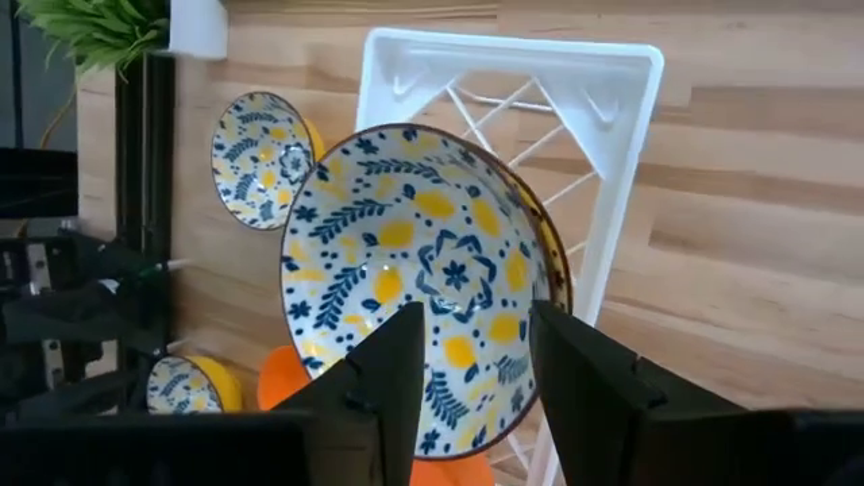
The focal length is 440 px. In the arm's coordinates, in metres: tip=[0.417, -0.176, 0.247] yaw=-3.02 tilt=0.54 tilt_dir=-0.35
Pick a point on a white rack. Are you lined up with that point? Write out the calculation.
White rack: at (596, 80)
Spot straight below the gripper: (537, 279)
Offset right in the image: about 0.010 m
Offset up in the image: about 0.079 m
Image right, in the arm's axes = (cos(yaw), sin(yaw)) = (cos(-3.02), sin(-3.02)) = (-0.993, -0.121)
Image up, in the arm's axes = (-sin(yaw), cos(yaw)) = (0.121, -0.993)
Move = offset right * image right + offset up * image up = 0.010 * (-0.993, -0.121) + 0.079 * (0.121, -0.993) = (0.000, -0.080) m
Target = tip + move = (0.417, -0.176) + (0.000, -0.080) = (0.417, -0.256) m
Length of the move = sqrt(0.000^2 + (-0.080)^2) = 0.080 m
Lined up (within 0.02 m)? 0.080 >= 0.02, so no
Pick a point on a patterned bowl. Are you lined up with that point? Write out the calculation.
Patterned bowl: at (409, 228)
Spot straight below the gripper: (537, 279)
Offset right in the image: about -0.061 m
Offset up in the image: about 0.015 m
Image right, in the arm's axes = (cos(yaw), sin(yaw)) = (cos(-3.02), sin(-3.02)) = (-0.993, -0.121)
Image up, in the arm's axes = (-sin(yaw), cos(yaw)) = (0.121, -0.993)
Move = offset right * image right + offset up * image up = -0.061 * (-0.993, -0.121) + 0.015 * (0.121, -0.993) = (0.062, -0.008) m
Target = tip + move = (0.417, -0.176) + (0.062, -0.008) = (0.479, -0.184) m
Length of the move = sqrt(0.062^2 + (-0.008)^2) = 0.063 m
Lined up (within 0.02 m)? 0.063 >= 0.02, so no
